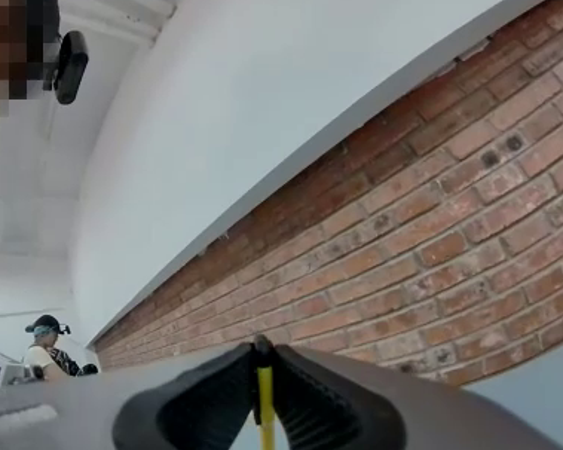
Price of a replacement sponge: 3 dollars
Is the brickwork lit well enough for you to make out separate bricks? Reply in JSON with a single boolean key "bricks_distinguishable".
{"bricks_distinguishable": true}
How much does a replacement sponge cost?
3 dollars
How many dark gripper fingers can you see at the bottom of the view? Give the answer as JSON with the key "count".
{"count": 2}
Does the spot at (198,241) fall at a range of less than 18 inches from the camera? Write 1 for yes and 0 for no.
0
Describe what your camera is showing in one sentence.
A tilted view of a room with a brick wall below a white surface, my dark gripper at the bottom with something yellow between its fingers, and a person in a cap at the far left.
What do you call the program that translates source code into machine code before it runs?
A compiler
